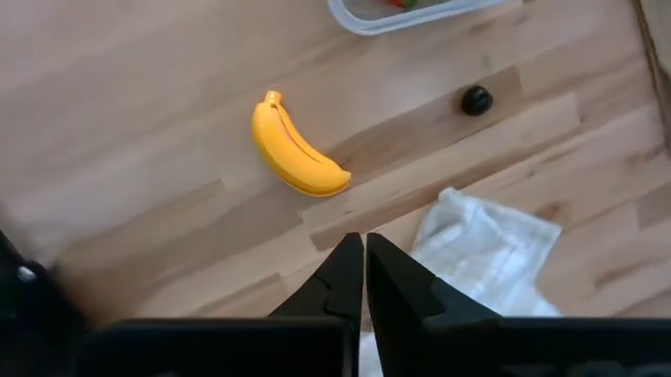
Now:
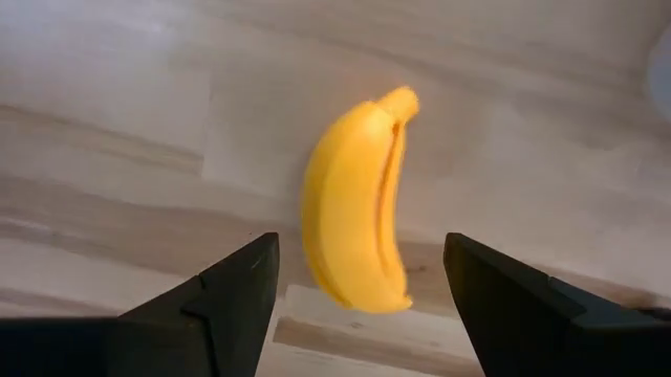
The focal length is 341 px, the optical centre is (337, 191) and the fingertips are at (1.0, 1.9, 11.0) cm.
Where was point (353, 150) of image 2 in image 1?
[265, 129]
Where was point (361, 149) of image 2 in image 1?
[268, 126]
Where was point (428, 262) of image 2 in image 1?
[349, 153]
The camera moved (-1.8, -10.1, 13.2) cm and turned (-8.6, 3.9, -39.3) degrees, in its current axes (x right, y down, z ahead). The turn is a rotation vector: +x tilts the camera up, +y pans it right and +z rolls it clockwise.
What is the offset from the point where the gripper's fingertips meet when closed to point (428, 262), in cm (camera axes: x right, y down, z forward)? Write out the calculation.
Match in image 1: (349, 153)
Lens distortion: small
Without the rotation = (349, 153) rotated by (8.6, -3.9, 39.3) degrees = (367, 113)
Disparity in y = 113 − 262 = -149 px
Pixels from centre = 113 − 191 = -78 px
Depth = (focal length × move down − pixels from centre × move ahead) ÷ disparity = (341 × (-10.1) − (-78) × 13.2) ÷ (-149) = (-3444.1 − (-1029.6)) ÷ (-149) = -2414.5 ÷ (-149) = 16.2 cm
Right of the camera = (x − centre x) × depth ÷ focal length = (428 − 337) × 16.2 ÷ 341 = 4.3 cm
Down from the camera = (y − centre y) × depth ÷ focal length = (262 − 191) × 16.2 ÷ 341 = 3.4 cm
From the fingertips = (right, down, depth) − fingertips = (4.3, 3.4, 16.2) − (1.0, 1.9, 11.0) = (3.3, 1.5, 5.2) cm
Between the fingers? no
